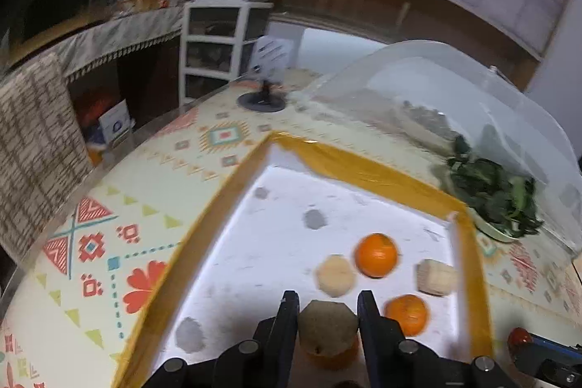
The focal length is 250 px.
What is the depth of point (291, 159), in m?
0.258
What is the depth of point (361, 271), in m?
0.212
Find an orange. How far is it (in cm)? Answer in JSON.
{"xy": [375, 255], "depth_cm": 19.6}
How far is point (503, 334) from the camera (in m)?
0.213
